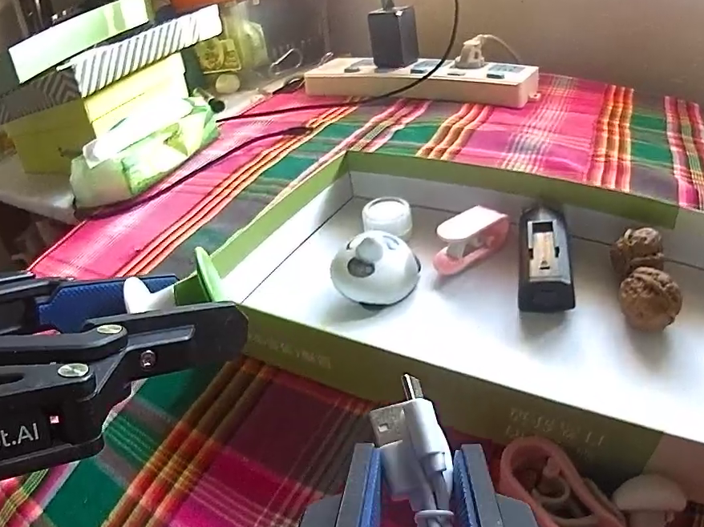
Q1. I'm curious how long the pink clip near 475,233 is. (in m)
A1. 0.043

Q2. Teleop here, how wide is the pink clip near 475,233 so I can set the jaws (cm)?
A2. 2.6

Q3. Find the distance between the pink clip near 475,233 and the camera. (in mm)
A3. 235

